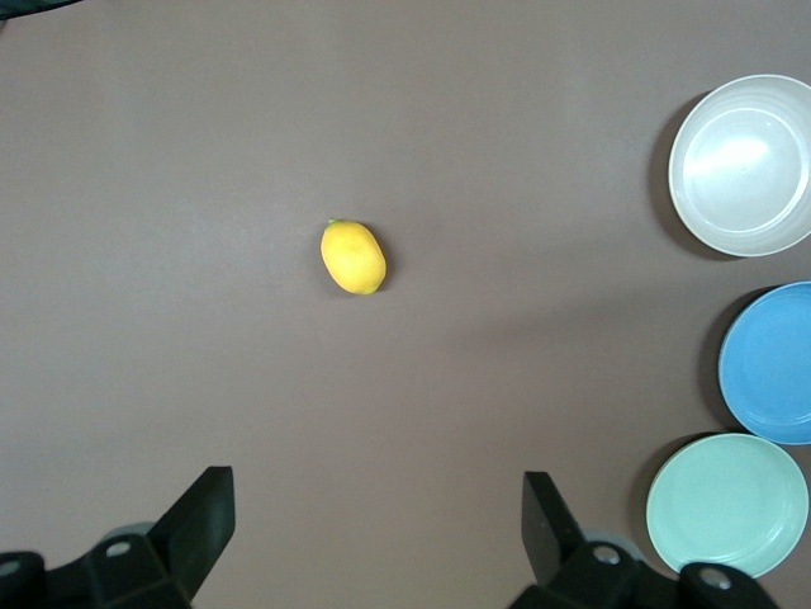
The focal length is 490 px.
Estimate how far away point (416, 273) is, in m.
0.585
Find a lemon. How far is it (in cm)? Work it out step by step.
Pixel: (350, 250)
Endpoints: (334, 219), (370, 292)
Apparent size = sqrt((370 - 334)^2 + (292 - 219)^2) = 81 px
True size: about 9.0 cm
Depth = focal length * true size / apparent size = 490 * 9.0 / 81 = 54.4 cm
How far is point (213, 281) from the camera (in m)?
0.587
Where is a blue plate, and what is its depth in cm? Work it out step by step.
Pixel: (764, 364)
Endpoints: (764, 294), (764, 437)
Apparent size = 437 - 294 = 143 px
True size: about 17.3 cm
Depth = focal length * true size / apparent size = 490 * 17.3 / 143 = 59.3 cm
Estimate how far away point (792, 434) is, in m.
0.589
